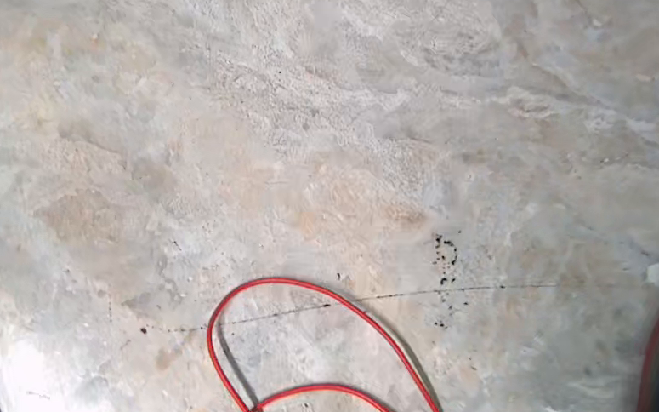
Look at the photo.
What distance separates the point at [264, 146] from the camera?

41.4 centimeters

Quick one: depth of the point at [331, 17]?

45.4 centimeters

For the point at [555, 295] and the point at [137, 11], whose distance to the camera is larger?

The point at [137, 11]

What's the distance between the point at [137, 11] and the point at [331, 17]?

15.9 centimeters

